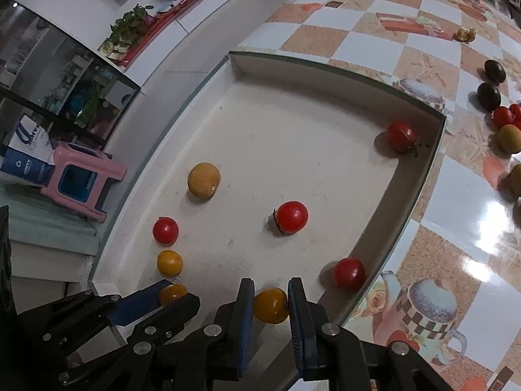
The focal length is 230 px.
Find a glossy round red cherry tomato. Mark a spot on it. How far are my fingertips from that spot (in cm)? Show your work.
Where the fingertips would meet: pixel (271, 291), depth ≈ 12.9 cm
Glossy round red cherry tomato: pixel (349, 272), depth ≈ 12.9 cm
Forward = object depth − fingertip depth = 12.9 − 12.9 = 0.0 cm
Right of the fingertips ≈ 4.6 cm
Down from the fingertips ≈ -1.0 cm
Distance = √(forward² + right² + down²) = √(0.0² + 4.6² + (-1.0)²) = 4.7 cm
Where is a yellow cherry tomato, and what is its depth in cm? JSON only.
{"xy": [270, 308], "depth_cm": 11.5}
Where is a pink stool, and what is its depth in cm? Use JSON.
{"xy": [83, 175], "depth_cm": 104.5}
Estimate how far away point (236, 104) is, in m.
0.209
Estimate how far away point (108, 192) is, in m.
1.177
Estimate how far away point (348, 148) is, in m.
0.162
